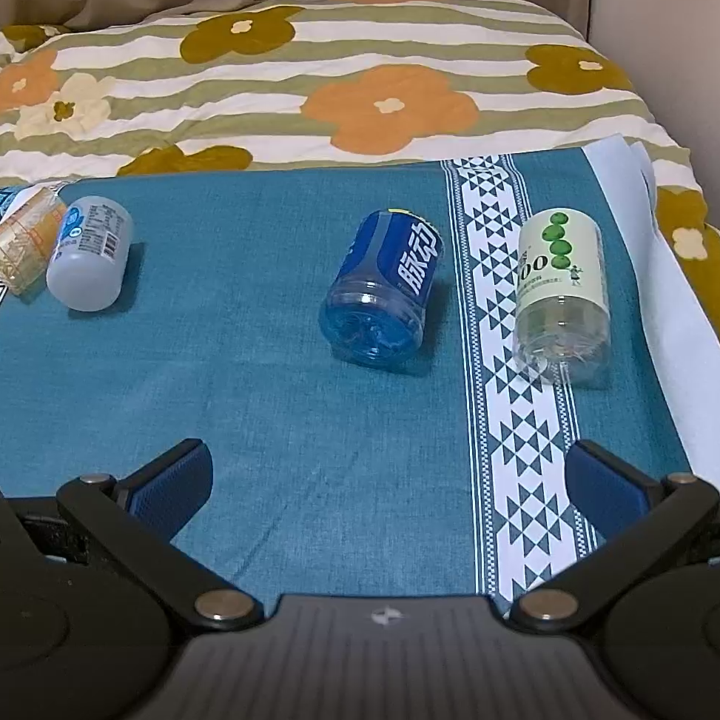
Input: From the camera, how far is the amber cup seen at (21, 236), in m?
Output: 0.380 m.
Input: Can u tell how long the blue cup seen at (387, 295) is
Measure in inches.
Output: 4.1 in.
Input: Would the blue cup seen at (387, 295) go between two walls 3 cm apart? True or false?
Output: False.
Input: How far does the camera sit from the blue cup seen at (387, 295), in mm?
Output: 322 mm.
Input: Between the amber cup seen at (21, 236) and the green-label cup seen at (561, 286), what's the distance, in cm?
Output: 41.1 cm.
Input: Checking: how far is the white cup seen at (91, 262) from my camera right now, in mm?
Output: 360 mm.
